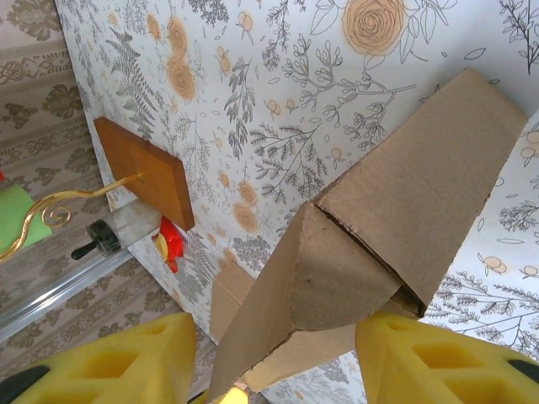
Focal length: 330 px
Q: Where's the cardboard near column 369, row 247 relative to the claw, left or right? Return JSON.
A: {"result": "right"}
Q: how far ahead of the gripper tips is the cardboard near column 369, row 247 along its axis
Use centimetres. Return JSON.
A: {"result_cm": 0.7}
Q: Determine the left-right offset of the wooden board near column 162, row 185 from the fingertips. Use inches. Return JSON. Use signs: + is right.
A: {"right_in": -6.2}
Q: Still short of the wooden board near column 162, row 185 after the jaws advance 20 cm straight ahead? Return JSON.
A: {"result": true}
